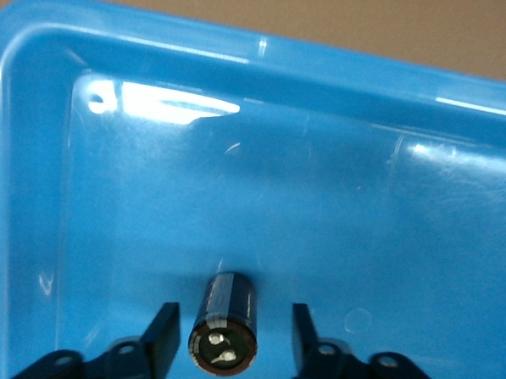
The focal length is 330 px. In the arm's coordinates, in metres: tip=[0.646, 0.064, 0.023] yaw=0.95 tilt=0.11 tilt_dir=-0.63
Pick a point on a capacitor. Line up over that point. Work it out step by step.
Capacitor: at (225, 317)
Going straight down, the gripper lands at: (234, 331)
Offset right in the image ≈ -0.002 m
Offset up in the image ≈ 0.020 m
Image right, in the arm's axes = (cos(yaw), sin(yaw)) = (cos(0.95), sin(0.95)) = (0.582, 0.813)
Image up, in the arm's axes = (-sin(yaw), cos(yaw)) = (-0.813, 0.582)
Move = offset right × image right + offset up × image up = -0.002 × (0.582, 0.813) + 0.020 × (-0.813, 0.582) = (-0.017, 0.010) m
Goal = tip + move = (0.646, 0.064) + (-0.017, 0.010) = (0.629, 0.074) m
Distance to move = √((-0.017)² + 0.010²) = 0.01972 m
Already lined up (within 0.02 m)? 0.01972 < 0.02, so yes
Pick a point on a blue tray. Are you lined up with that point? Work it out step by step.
Blue tray: at (32, 169)
Going straight down, the gripper lands at: (234, 331)
Offset right in the image ≈ -0.092 m
Offset up in the image ≈ 0.083 m
Image right, in the arm's axes = (cos(yaw), sin(yaw)) = (cos(0.95), sin(0.95)) = (0.582, 0.813)
Image up, in the arm's axes = (-sin(yaw), cos(yaw)) = (-0.813, 0.582)
Move = offset right × image right + offset up × image up = -0.092 × (0.582, 0.813) + 0.083 × (-0.813, 0.582) = (-0.121, -0.026) m
Goal = tip + move = (0.646, 0.064) + (-0.121, -0.026) = (0.525, 0.038) m
Distance to move = √((-0.121)² + (-0.026)²) = 0.124 m
Lined up (within 0.02 m)? 0.124 ≥ 0.02, so no
